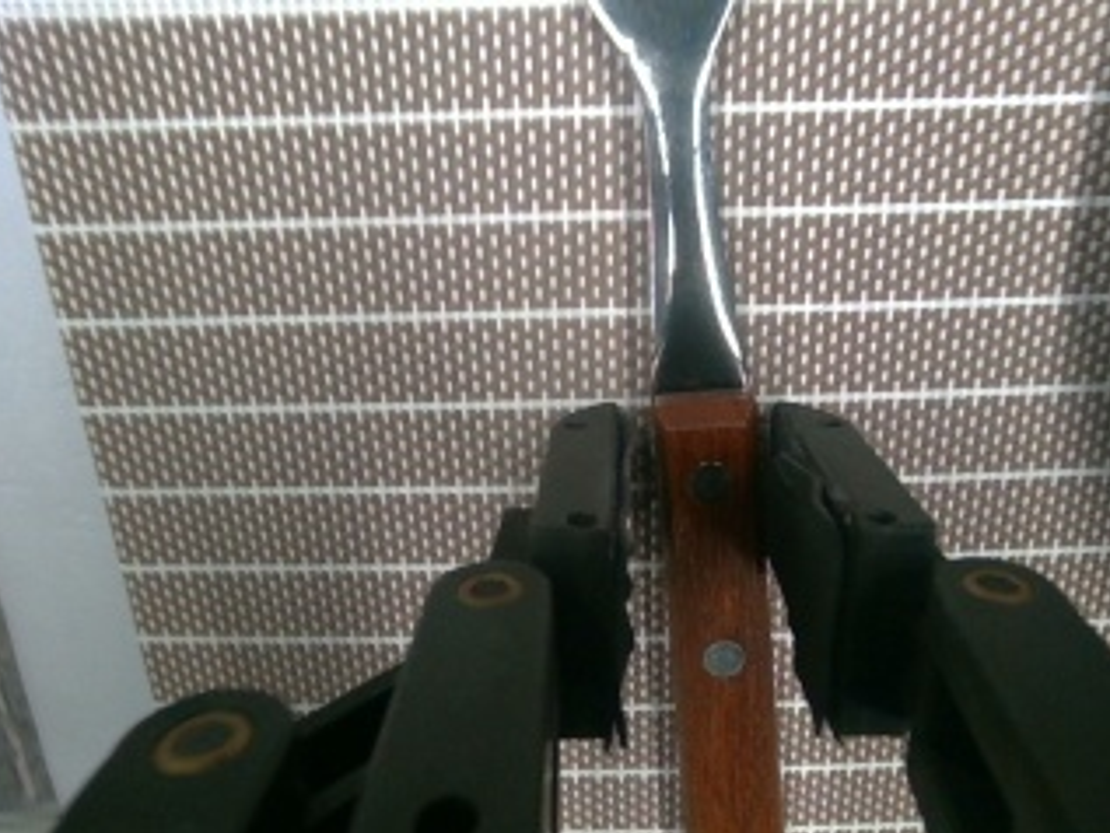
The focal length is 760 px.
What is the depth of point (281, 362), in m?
0.11
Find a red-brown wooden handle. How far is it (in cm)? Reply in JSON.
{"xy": [705, 421], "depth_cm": 8.5}
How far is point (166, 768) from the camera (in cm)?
5.2
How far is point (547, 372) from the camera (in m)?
0.11
